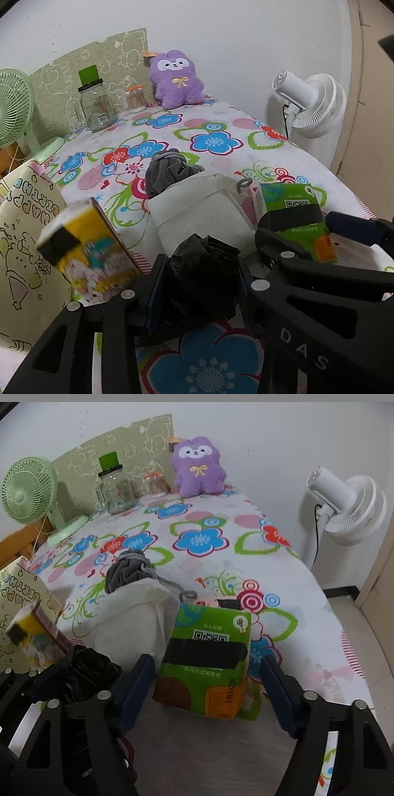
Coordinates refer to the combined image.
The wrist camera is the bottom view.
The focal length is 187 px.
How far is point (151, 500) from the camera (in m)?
0.473
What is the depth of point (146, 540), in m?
0.287
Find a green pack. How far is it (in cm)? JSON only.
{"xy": [208, 660], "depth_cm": 11.3}
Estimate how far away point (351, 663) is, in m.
0.121
